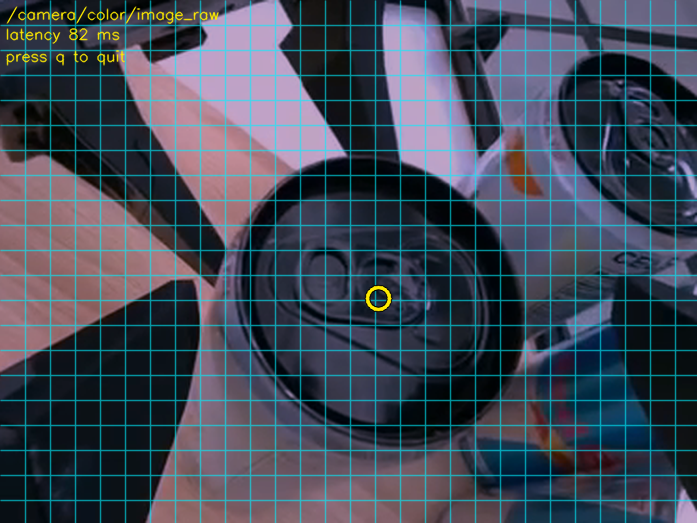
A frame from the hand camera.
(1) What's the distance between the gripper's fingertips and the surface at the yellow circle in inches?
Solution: 0.2
